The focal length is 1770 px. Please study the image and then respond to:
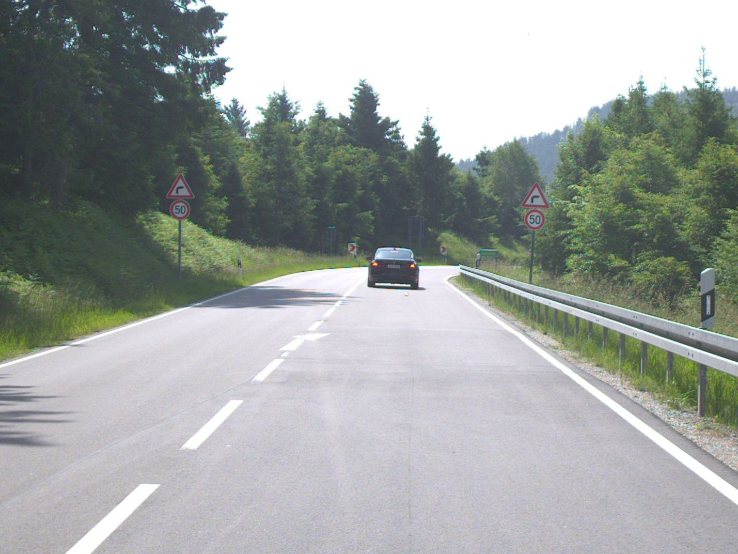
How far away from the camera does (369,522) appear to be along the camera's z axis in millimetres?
9666

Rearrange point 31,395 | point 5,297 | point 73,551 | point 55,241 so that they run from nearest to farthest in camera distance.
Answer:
point 73,551, point 31,395, point 5,297, point 55,241

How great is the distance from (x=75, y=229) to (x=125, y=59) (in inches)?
307

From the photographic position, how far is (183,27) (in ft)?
210

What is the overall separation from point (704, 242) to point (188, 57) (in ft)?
68.8

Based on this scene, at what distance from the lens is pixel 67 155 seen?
171 feet

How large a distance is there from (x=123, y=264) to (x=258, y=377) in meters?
29.7

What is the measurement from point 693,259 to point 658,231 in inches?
154

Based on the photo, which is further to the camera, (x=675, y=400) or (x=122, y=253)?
(x=122, y=253)

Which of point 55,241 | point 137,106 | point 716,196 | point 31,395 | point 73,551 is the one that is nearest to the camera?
point 73,551

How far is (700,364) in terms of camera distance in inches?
741

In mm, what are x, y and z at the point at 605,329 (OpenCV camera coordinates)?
(3535, 777, 26358)

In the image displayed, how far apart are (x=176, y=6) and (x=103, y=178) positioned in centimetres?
1441

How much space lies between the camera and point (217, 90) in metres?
68.3

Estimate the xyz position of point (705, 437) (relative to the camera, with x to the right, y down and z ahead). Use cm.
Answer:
(274, 130, 1436)

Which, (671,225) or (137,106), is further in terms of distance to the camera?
(137,106)

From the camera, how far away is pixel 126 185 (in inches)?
2486

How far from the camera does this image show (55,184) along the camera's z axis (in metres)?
52.8

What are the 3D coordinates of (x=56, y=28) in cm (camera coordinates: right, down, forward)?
(-896, -707, 5087)

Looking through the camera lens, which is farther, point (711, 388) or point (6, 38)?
point (6, 38)

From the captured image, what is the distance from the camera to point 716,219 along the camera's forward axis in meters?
54.6

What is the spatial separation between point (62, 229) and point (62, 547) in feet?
129

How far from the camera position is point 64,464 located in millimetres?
12054
